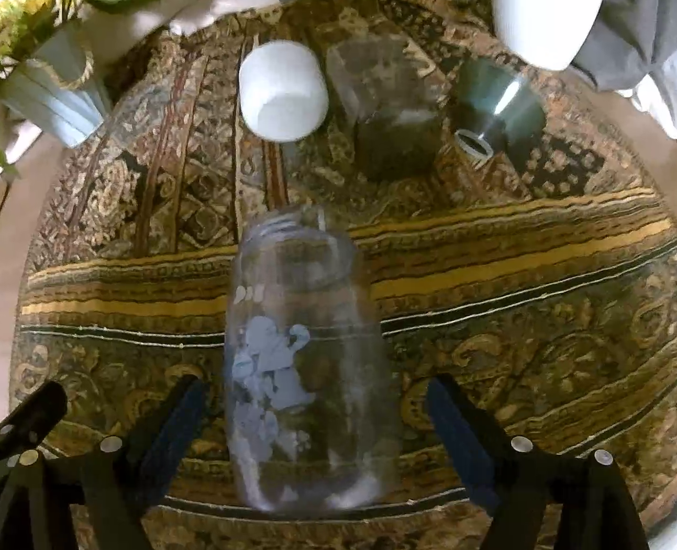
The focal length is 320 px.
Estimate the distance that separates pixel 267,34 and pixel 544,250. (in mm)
420 millimeters
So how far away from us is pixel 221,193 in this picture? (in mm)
226 millimeters
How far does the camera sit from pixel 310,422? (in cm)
9.5 centimeters
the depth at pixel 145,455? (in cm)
6.2 centimeters
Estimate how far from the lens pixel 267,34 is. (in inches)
13.5 inches
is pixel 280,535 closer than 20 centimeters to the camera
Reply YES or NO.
YES
